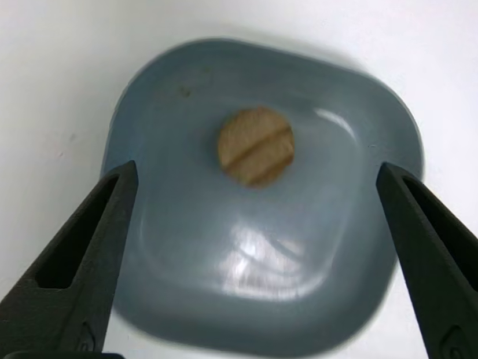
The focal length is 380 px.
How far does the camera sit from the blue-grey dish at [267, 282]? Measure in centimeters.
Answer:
19.3
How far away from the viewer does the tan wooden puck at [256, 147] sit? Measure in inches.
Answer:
6.3
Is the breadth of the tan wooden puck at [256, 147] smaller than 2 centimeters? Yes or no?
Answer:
no
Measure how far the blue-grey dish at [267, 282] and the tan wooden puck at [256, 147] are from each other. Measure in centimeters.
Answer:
7.3
